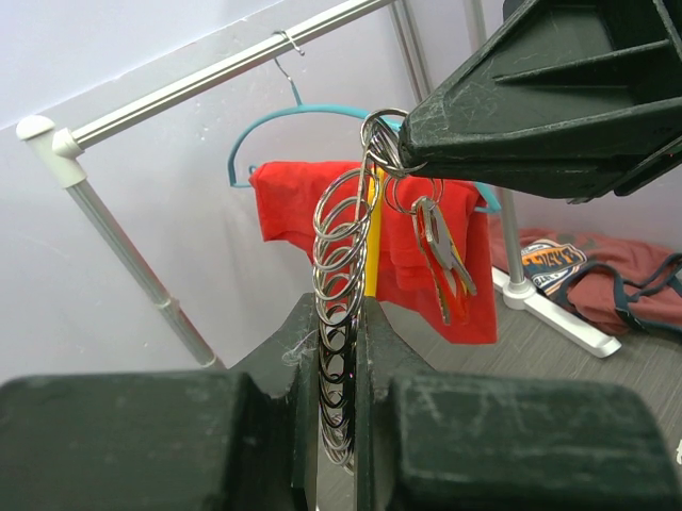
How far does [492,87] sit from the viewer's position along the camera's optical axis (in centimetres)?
12.2

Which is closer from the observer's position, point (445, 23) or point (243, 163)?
point (243, 163)

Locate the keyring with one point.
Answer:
(339, 240)

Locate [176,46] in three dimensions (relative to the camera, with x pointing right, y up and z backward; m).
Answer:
(-0.236, 0.303, -0.592)

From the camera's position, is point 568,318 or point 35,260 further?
point 568,318

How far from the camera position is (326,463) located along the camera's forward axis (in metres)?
0.633

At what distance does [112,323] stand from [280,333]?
62.0 centimetres

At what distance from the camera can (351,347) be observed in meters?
0.117

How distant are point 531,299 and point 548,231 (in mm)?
203

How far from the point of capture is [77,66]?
1.744 feet

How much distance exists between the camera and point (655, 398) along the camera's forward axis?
52.8 centimetres

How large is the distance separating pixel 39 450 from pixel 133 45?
663mm

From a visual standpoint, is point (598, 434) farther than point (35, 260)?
No

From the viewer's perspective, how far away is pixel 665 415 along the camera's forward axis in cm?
50.9

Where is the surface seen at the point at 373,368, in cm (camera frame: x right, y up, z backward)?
(0.6, -2.2, -8.2)

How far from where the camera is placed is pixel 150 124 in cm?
59.2

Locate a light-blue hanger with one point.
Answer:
(301, 109)

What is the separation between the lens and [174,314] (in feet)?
1.552

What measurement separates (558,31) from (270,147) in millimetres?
619
